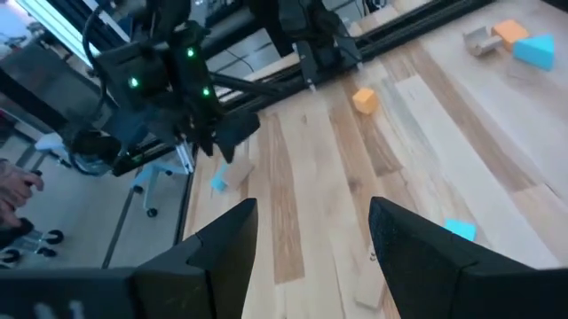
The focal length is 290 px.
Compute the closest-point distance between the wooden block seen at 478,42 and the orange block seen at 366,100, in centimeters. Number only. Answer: 16.8
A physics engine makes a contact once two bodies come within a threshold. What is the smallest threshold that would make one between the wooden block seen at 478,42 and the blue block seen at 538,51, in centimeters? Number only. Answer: 2.8
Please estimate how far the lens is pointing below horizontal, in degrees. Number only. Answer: 42
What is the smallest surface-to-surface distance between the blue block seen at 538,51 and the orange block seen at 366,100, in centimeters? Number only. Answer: 20.6
